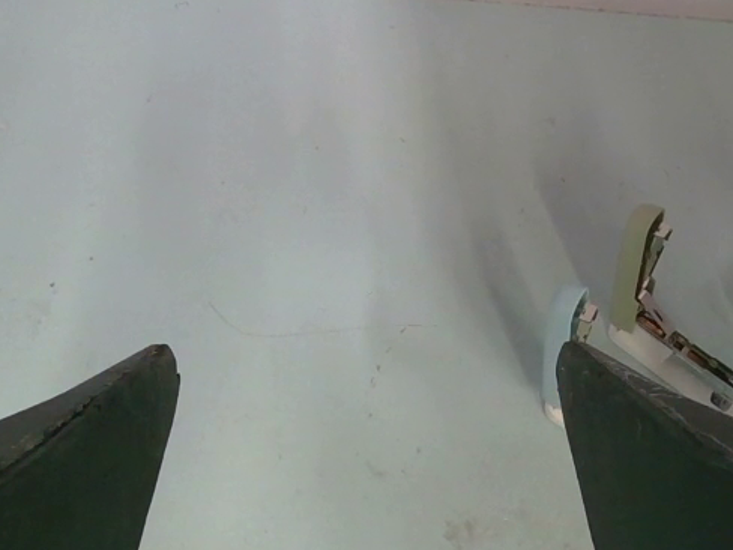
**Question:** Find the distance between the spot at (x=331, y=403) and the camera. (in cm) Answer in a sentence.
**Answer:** Relative to the camera, the spot at (x=331, y=403) sits at a depth of 43.0 centimeters.

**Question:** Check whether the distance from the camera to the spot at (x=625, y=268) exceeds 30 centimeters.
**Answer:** Yes.

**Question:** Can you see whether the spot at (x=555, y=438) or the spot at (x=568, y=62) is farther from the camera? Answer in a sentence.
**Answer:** Ranking the spot at (x=555, y=438) and the spot at (x=568, y=62) by depth, the farther comes out as the spot at (x=568, y=62).

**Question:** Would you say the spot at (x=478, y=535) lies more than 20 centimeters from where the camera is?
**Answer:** Yes.

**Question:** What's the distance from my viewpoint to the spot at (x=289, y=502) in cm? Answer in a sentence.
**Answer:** Relative to the camera, the spot at (x=289, y=502) sits at a depth of 39.4 centimeters.

